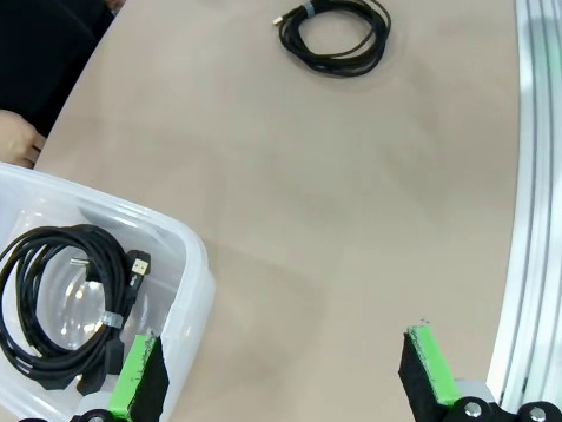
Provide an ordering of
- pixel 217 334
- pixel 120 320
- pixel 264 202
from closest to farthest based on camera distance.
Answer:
1. pixel 120 320
2. pixel 217 334
3. pixel 264 202

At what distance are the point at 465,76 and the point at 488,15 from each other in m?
0.127

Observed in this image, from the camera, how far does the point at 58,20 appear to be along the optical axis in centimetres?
59.2

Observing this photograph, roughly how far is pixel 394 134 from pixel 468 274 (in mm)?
170

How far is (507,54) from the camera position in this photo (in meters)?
0.474

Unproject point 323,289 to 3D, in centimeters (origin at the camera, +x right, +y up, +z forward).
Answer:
(4.1, -7.6, 40.9)

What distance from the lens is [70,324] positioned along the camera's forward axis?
429 millimetres

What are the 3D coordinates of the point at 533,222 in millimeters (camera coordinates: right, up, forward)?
(360, -12, 538)

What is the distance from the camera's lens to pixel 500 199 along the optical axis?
1.351 feet

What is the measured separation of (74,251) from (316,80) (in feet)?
1.149

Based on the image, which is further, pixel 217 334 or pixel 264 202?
pixel 264 202

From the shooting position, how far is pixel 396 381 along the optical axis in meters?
0.366

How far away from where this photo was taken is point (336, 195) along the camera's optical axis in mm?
441

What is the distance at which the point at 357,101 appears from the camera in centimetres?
47.8

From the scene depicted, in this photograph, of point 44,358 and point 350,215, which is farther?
point 350,215

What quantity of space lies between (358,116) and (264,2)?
0.238 metres

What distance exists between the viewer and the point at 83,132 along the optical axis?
531 mm
